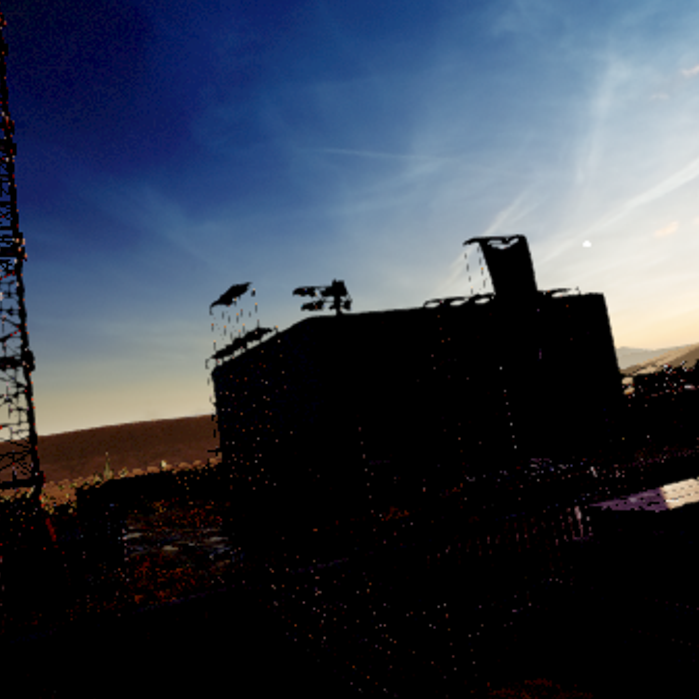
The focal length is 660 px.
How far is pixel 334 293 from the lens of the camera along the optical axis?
28.8 meters

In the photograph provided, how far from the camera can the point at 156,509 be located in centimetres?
5267

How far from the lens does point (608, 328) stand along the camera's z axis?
50466 millimetres

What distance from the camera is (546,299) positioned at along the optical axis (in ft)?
159
